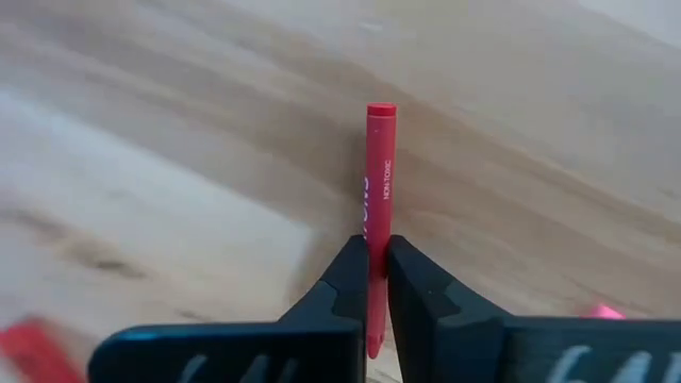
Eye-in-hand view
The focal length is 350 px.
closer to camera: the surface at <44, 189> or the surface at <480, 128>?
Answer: the surface at <480, 128>
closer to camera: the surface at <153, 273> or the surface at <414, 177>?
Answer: the surface at <414, 177>
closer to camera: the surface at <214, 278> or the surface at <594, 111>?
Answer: the surface at <594, 111>
